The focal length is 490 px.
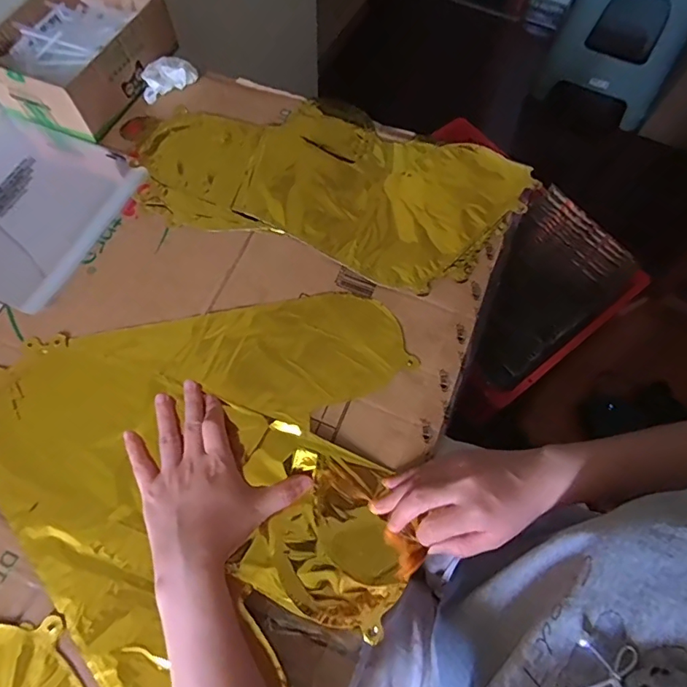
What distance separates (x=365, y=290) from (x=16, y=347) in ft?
1.091

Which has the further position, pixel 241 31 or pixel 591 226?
pixel 241 31

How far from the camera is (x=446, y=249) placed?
0.511 meters

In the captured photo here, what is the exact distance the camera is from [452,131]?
36.99 inches

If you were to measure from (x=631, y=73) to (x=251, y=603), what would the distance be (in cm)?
199.2

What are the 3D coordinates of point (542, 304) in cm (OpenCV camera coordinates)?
(31.8, -6.2, 78.0)

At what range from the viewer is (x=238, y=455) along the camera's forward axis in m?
0.414

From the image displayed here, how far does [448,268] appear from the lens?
1.640ft

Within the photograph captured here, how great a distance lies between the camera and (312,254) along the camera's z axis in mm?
500

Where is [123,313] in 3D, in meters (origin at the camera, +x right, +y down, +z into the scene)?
(-0.213, -0.029, 0.473)

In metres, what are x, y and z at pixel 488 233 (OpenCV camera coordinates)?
(0.155, -0.117, 0.518)

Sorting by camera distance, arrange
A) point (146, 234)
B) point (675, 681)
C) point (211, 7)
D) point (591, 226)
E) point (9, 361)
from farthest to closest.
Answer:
point (211, 7)
point (591, 226)
point (146, 234)
point (9, 361)
point (675, 681)

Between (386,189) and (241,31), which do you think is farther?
(241,31)

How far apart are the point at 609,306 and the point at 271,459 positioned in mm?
639

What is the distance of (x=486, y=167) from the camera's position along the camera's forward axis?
0.552 meters

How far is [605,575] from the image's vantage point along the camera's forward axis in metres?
0.279

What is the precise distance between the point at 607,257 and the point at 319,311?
1.908ft

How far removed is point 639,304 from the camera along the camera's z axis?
3.080ft

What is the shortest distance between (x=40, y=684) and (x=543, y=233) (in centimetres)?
84.6

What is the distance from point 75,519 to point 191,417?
0.119m

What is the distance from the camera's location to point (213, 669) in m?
0.314

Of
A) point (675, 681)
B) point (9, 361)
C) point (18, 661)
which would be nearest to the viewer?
point (675, 681)

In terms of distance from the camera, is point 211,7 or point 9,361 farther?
point 211,7
